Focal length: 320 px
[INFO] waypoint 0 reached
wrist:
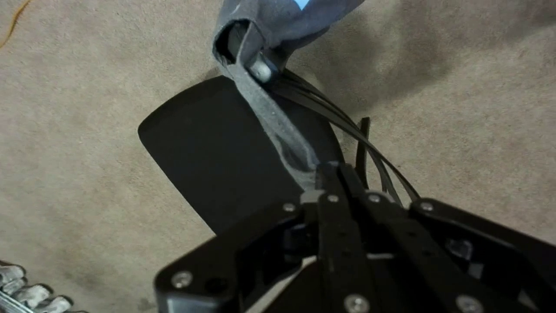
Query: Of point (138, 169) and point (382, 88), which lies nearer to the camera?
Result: point (382, 88)
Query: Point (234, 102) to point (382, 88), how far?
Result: approximately 616 mm
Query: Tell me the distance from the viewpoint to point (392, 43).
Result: approximately 1033 mm
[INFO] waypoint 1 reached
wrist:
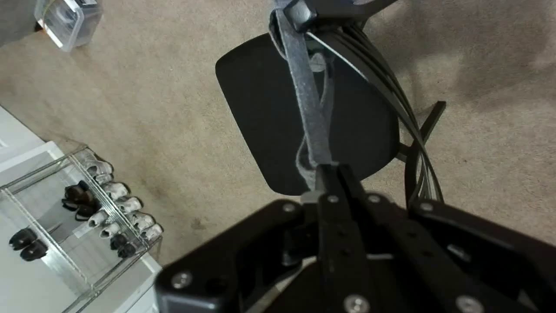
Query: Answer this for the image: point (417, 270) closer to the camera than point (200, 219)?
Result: yes
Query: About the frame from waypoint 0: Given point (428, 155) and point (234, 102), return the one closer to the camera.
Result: point (234, 102)
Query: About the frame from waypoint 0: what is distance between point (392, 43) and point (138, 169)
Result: approximately 1149 mm
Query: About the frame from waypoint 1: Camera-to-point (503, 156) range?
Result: approximately 1089 mm
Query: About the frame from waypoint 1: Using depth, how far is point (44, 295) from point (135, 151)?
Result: approximately 1039 mm
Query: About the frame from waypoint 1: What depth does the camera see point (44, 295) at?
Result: approximately 1966 mm
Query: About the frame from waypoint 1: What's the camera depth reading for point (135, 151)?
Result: approximately 2046 mm
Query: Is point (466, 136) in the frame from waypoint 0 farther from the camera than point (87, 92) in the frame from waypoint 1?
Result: no
